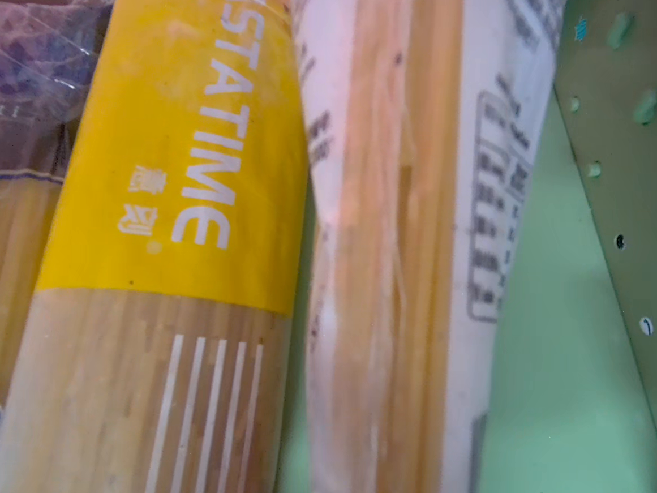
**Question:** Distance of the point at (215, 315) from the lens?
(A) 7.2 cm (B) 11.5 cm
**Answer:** B

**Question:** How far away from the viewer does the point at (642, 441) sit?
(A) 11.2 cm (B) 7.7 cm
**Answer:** A

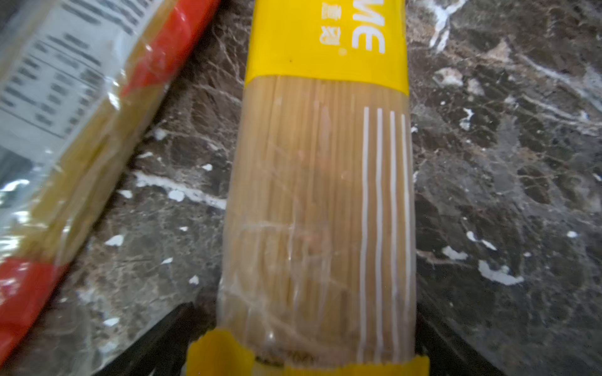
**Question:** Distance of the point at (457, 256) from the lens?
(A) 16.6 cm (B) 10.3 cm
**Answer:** B

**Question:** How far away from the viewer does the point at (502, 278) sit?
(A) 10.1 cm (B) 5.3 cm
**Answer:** A

